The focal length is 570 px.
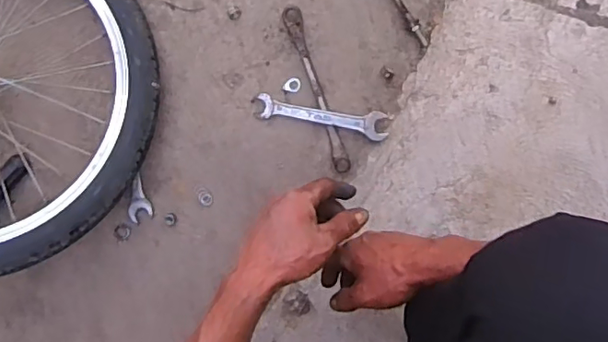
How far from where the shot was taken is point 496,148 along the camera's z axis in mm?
692

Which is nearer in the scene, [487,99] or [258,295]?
[258,295]

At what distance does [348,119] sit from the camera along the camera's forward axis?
2.436 feet

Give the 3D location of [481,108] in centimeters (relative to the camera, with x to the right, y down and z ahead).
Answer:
(21.8, -7.7, 70.9)

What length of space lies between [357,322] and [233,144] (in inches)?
11.17

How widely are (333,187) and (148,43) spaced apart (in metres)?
0.340

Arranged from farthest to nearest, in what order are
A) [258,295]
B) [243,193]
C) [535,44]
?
[243,193], [535,44], [258,295]

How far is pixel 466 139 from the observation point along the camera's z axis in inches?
27.80

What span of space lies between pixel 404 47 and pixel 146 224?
1.380 ft

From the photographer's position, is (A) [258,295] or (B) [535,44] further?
(B) [535,44]

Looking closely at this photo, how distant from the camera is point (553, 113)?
0.683m

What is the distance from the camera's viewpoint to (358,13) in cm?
75.4

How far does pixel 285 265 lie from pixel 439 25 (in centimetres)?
41.0

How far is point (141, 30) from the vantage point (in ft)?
2.393

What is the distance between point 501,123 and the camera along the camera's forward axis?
2.285ft

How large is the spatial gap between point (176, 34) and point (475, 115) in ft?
1.340

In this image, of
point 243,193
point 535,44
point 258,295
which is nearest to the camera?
point 258,295

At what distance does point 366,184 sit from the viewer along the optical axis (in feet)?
2.429

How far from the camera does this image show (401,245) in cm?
55.0

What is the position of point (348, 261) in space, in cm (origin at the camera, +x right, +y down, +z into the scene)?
(4.6, 9.3, 58.8)

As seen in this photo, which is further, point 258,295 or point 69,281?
point 69,281

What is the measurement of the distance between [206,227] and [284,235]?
0.276 m

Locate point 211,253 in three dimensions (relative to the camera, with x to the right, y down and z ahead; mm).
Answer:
(-128, 114, 774)
